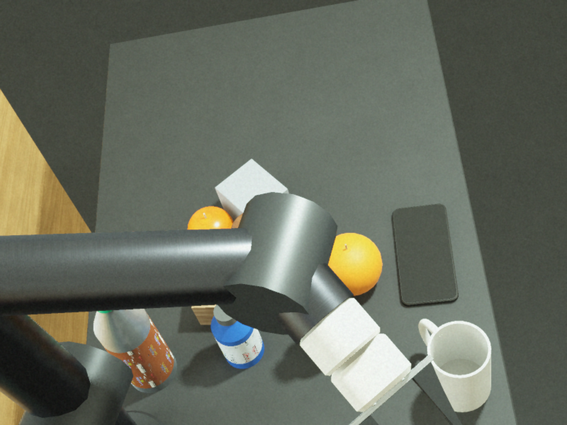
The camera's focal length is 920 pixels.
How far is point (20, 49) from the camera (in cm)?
287.2
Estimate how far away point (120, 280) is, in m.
0.82
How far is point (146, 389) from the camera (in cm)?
120.5
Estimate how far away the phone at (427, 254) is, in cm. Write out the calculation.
True size ~ 7.4 cm
Opposite edges: (397, 258), (452, 252)
Size in the image = sqrt((452 - 397)**2 + (258 - 252)**2) = 55 px
Depth = focal length * true size / size in the image = 920 * 7.4 / 55 = 123.8 cm
